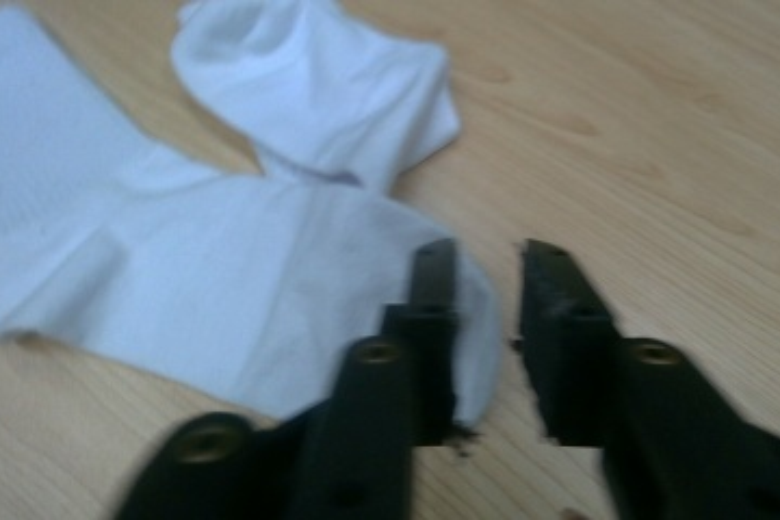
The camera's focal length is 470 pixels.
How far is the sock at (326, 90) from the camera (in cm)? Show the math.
Actual span ~ 12.4 cm
Edge pixels: (173, 66), (455, 112)
Span in pixels = sqrt((455 - 173)**2 + (112 - 66)**2) = 286 px
Distance = focal length * actual span / span in pixels = 470 * 12.4 / 286 = 20.4 cm
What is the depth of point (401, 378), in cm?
6.6
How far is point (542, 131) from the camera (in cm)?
22.2
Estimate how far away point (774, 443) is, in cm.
5.9
